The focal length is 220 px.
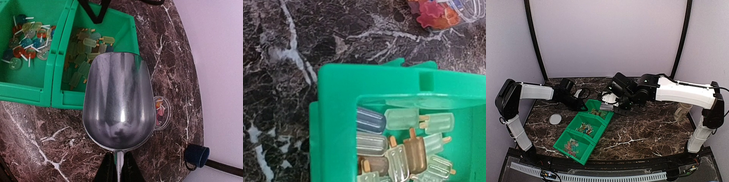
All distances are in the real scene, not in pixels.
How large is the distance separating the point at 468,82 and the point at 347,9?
0.127 metres

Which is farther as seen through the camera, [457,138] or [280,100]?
[457,138]

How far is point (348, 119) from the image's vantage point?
62 mm

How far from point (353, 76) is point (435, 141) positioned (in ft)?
0.397

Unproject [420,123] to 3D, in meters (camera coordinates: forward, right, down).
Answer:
(0.157, 0.040, 0.023)

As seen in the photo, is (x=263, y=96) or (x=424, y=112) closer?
(x=263, y=96)

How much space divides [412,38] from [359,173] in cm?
15.4

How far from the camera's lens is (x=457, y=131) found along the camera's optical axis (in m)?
0.177

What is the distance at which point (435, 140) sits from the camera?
16.2 centimetres

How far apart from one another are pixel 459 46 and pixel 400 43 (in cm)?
14.1

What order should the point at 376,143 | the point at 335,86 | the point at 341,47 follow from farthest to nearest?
the point at 341,47 → the point at 376,143 → the point at 335,86

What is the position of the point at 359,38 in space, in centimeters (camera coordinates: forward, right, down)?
(18.4, -0.4, -4.4)

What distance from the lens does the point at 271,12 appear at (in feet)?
0.449

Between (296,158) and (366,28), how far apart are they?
0.121 metres

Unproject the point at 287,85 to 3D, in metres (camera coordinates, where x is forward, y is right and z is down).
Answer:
(0.140, -0.050, -0.004)

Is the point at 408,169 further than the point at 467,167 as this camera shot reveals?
No

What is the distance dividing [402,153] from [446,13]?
0.156 m

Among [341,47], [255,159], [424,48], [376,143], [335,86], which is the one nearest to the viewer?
[335,86]

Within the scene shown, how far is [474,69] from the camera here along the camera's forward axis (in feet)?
1.105

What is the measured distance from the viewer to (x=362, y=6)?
0.624 ft

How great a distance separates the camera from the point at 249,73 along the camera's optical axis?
124mm

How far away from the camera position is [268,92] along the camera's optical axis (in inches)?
5.16

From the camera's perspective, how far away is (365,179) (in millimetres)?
132
